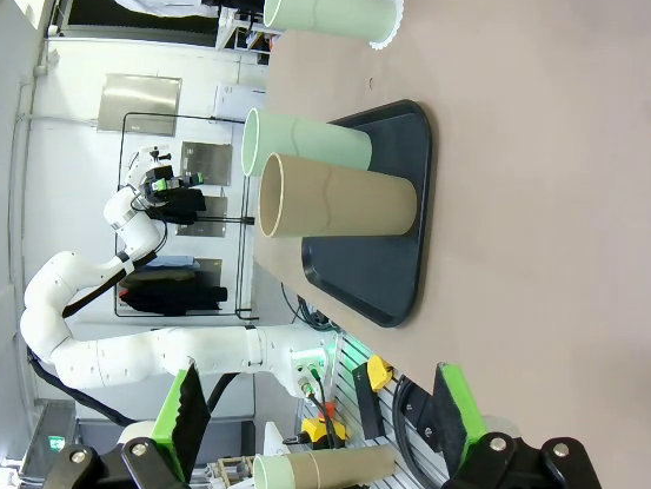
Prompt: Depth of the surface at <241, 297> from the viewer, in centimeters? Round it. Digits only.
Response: 439

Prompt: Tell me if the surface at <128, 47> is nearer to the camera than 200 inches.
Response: Yes

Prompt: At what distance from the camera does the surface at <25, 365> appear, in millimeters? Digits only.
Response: 3628

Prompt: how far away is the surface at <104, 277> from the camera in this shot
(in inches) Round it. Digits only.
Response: 39

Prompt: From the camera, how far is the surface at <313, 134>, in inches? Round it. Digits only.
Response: 20

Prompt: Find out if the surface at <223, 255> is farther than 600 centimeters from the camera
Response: No

